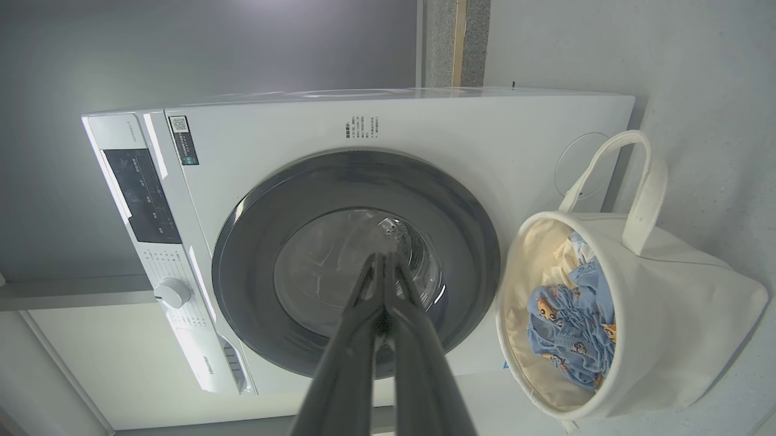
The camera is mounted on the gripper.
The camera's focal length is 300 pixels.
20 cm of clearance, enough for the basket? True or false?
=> false
